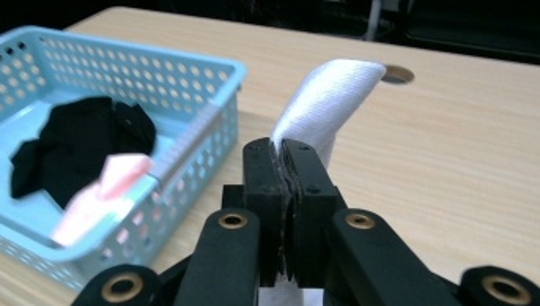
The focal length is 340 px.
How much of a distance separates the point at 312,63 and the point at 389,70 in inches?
3.94

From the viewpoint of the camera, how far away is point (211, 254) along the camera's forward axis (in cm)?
6.1

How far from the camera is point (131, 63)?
13.51 inches

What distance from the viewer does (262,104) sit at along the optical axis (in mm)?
399

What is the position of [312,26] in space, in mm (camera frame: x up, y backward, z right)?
(631, -1704, 209)

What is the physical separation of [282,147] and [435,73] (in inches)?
15.91

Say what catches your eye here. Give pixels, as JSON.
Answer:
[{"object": "crumpled white cloth", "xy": [329, 101]}]

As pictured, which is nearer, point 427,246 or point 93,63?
point 427,246

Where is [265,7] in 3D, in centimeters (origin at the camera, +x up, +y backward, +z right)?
(86.8, -201.8, -3.0)

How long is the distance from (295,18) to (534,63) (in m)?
1.167

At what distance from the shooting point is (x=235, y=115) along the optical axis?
31.9 cm

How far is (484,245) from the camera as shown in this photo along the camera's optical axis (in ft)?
0.868

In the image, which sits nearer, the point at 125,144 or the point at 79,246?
the point at 79,246

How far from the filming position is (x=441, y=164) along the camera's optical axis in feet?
1.071

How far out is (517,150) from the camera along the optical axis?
0.340 metres

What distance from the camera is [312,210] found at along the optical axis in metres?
0.076

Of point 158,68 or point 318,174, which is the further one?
point 158,68

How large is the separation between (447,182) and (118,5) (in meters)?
1.547
